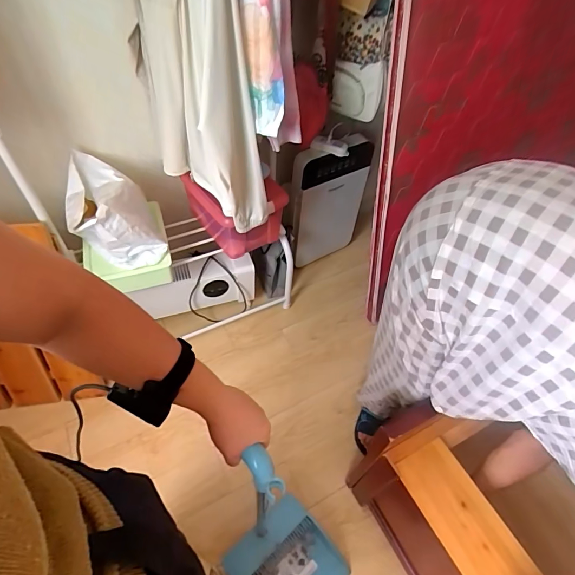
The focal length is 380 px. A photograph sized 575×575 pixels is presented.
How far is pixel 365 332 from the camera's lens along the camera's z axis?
150.3 centimetres

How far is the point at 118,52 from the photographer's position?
3.158 feet

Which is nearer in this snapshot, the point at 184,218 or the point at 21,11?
the point at 21,11

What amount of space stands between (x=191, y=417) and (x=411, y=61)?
1248 millimetres

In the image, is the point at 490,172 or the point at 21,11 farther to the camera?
the point at 21,11

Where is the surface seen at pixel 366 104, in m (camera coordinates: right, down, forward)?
(0.231, -0.532, 1.101)

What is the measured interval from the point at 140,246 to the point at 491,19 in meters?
1.150

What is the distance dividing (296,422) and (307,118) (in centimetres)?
97.0

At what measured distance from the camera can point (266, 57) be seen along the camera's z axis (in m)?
0.710

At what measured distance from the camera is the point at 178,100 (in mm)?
989

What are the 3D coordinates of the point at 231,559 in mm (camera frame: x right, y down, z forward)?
(-145, 702, 976)

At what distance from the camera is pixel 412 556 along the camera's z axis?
3.429ft

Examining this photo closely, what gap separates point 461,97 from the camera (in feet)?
3.680

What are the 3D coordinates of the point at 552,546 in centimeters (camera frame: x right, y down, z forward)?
(78.6, 76.8, 112.2)

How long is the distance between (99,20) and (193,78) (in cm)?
27.9

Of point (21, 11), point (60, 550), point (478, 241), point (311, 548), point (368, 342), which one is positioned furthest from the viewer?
point (368, 342)

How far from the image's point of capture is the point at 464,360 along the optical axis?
0.715 metres

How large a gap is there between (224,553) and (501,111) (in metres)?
1.567

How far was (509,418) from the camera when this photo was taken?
2.268ft

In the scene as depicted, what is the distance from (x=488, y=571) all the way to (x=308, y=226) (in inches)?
47.72

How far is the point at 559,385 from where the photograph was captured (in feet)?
1.879

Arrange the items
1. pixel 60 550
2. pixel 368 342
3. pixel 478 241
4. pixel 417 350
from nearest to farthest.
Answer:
pixel 60 550, pixel 478 241, pixel 417 350, pixel 368 342

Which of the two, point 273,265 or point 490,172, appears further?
point 273,265
